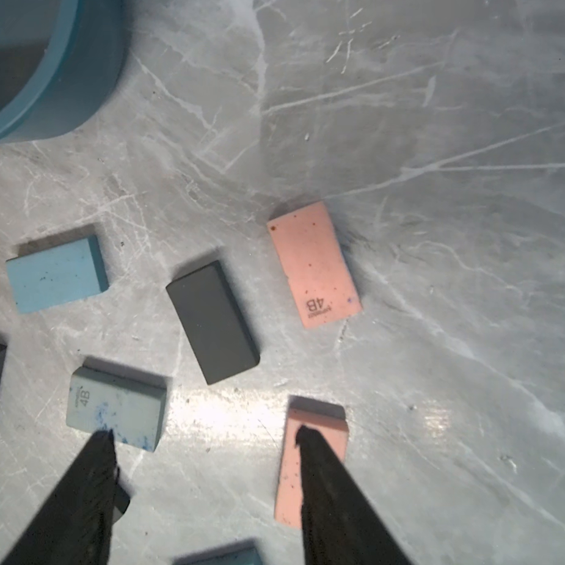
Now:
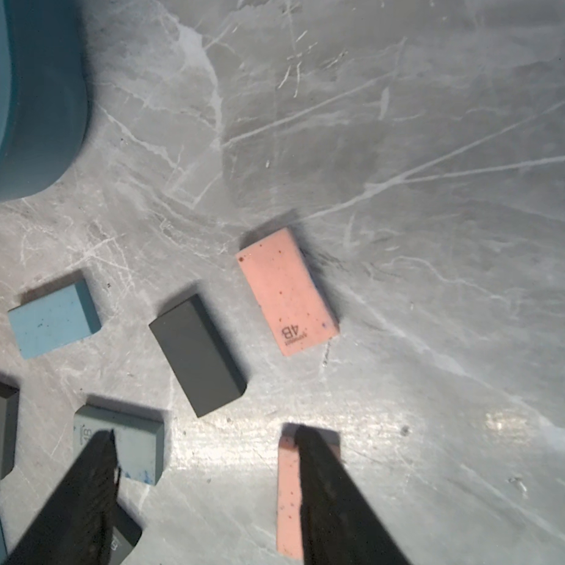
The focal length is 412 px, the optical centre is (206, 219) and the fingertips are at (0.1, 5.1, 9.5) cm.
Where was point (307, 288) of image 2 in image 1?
[337, 263]
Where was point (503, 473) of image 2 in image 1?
[496, 451]
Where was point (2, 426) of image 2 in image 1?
out of view
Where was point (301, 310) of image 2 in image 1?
[328, 284]
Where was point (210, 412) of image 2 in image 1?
[219, 381]
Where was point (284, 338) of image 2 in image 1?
[308, 311]
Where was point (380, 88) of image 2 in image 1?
[427, 76]
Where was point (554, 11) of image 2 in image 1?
out of view
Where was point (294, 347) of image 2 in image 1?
[316, 320]
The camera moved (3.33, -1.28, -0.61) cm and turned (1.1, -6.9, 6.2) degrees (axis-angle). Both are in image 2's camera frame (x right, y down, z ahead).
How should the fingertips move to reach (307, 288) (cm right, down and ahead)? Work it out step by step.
Same point in image 1: (337, 263)
Lens distortion: small
Corrected for the turn = (337, 263) rotated by (-1.1, 6.9, -6.2) degrees = (399, 255)
Disparity in x = 399 - 307 = 92 px
Pixels from centre = 399 - 206 = 193 px
Depth = (focal length * move right - pixels from centre * move ahead) / disparity = (412 * 3.33 - 193 * (-0.61)) / 92 = (1371.96 - (-117.73)) / 92 = 1489.69 / 92 = 16.2 cm
Right of the camera ~ 4.0 cm
Down from the camera ~ 2.5 cm
From the fingertips = (right, down, depth) - fingertips = (4.0, 2.5, 16.2) - (0.1, 5.1, 9.5) = (3.9, -2.6, 6.7) cm
Between the fingers? no
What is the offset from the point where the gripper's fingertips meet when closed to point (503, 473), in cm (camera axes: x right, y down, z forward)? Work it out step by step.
Same point in image 1: (496, 451)
Lens distortion: small
Corrected for the turn = (496, 451) rotated by (-1.1, 6.9, -6.2) degrees = (609, 447)
Disparity in x = 609 - 503 = 106 px
Pixels from centre = 609 - 206 = 403 px
Depth = (focal length * move right - pixels from centre * move ahead) / disparity = (412 * 3.33 - 403 * (-0.61)) / 106 = (1371.96 - (-245.83)) / 106 = 1617.79 / 106 = 15.3 cm
Right of the camera ~ 11.1 cm
Down from the camera ~ 8.8 cm
From the fingertips = (right, down, depth) - fingertips = (11.1, 8.8, 15.3) - (0.1, 5.1, 9.5) = (11.0, 3.7, 5.8) cm
Between the fingers? no
